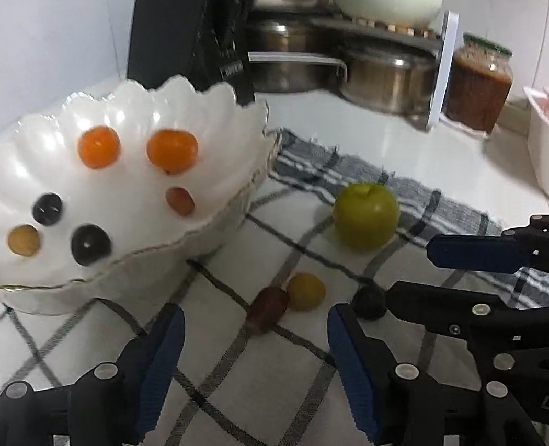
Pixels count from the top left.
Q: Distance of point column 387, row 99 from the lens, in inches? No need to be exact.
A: 16 in
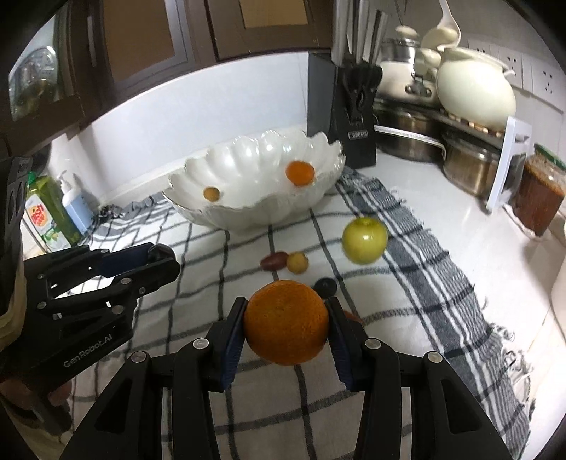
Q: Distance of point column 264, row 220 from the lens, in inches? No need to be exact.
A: 10 in
